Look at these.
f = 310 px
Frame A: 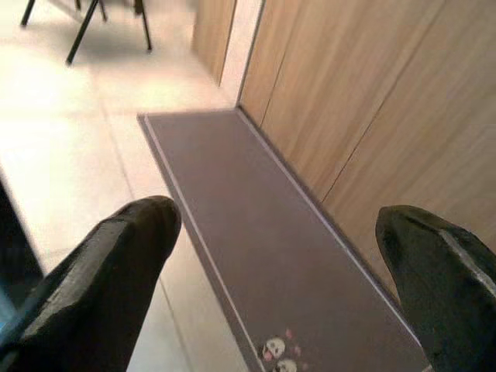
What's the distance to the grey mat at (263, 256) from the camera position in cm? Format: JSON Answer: {"estimate_cm": 94.5}
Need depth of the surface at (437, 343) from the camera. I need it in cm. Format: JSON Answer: {"estimate_cm": 7.3}
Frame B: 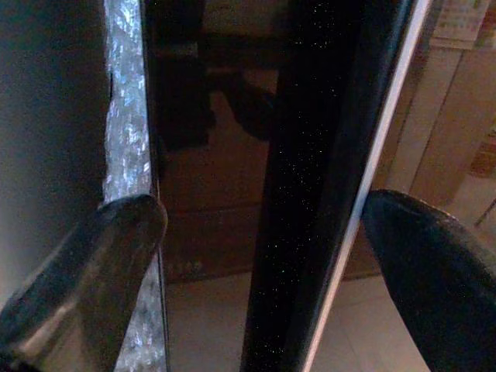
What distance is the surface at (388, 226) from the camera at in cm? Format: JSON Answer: {"estimate_cm": 8.7}
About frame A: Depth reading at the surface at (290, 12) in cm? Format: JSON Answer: {"estimate_cm": 109.7}
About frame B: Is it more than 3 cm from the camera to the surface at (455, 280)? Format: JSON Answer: {"estimate": true}
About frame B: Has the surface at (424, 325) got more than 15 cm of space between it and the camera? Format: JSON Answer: {"estimate": false}
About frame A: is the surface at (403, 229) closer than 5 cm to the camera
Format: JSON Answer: {"estimate": false}
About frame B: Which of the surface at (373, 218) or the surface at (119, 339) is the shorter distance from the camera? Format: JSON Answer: {"estimate": "surface at (119, 339)"}
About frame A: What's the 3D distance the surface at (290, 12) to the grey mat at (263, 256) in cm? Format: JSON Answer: {"estimate_cm": 84.4}
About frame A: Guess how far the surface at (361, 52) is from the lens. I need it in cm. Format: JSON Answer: {"estimate_cm": 88.4}
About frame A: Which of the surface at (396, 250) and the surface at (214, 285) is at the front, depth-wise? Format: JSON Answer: {"estimate": "surface at (396, 250)"}
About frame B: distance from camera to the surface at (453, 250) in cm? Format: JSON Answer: {"estimate_cm": 6.6}
